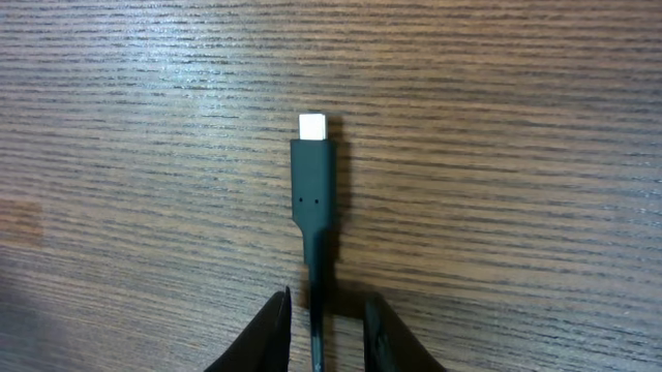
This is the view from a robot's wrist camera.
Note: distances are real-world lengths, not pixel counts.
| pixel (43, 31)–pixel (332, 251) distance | 114 millimeters |
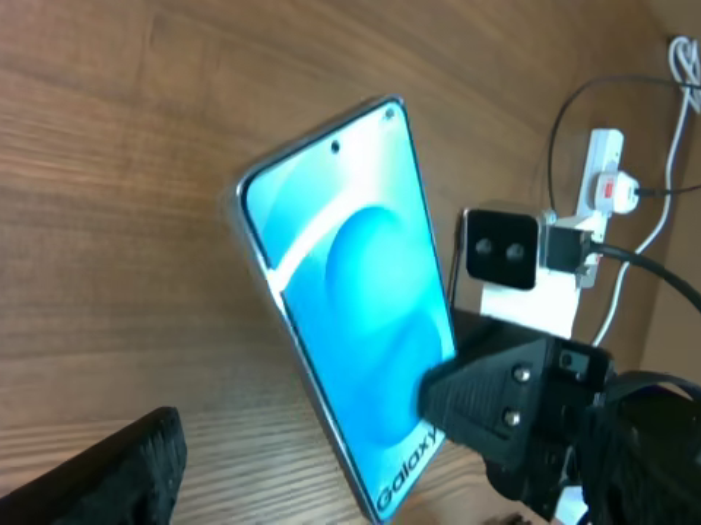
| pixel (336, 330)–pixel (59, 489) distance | 89 millimeters |
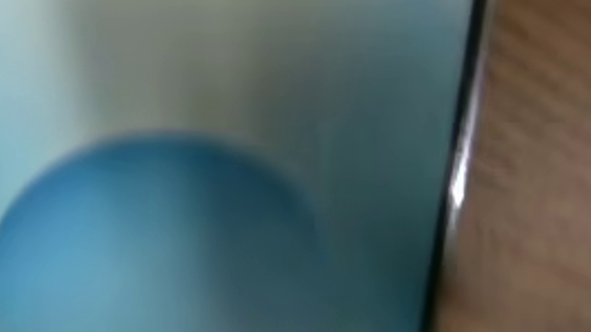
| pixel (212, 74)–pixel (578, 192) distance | 54 millimeters |
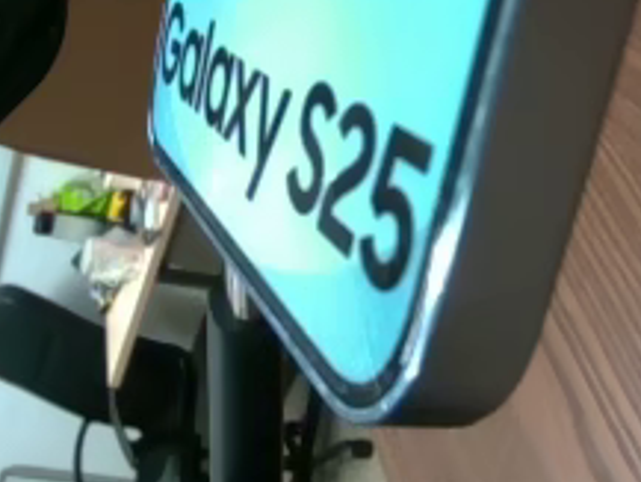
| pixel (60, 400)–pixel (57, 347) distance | 151 millimeters |
